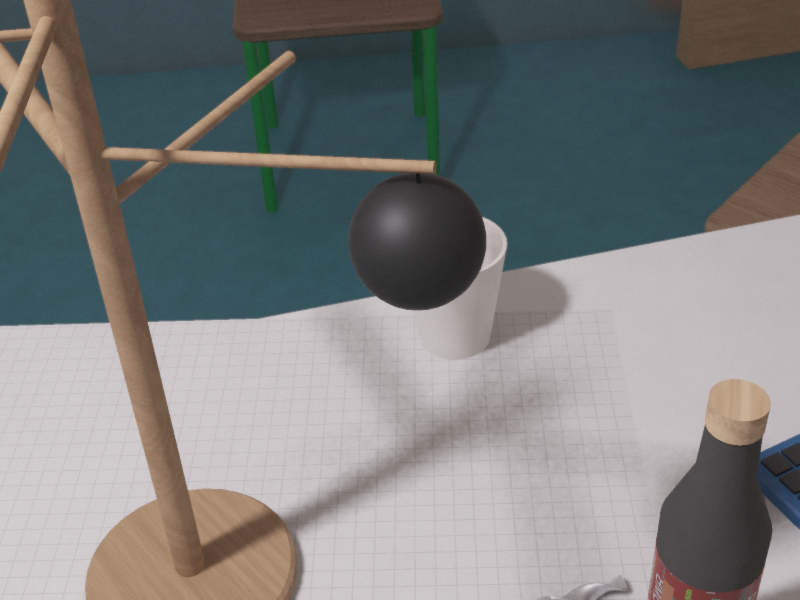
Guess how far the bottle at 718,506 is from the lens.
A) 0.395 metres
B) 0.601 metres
B)
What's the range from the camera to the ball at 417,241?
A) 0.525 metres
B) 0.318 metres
A)
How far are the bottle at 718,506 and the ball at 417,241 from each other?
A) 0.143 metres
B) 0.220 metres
B)
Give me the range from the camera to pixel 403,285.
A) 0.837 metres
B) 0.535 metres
B)
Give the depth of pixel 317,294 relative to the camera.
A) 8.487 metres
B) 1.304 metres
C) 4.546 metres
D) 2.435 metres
D)
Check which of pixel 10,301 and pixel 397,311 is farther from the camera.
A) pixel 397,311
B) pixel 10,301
B)
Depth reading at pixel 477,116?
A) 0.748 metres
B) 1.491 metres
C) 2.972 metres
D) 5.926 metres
C)
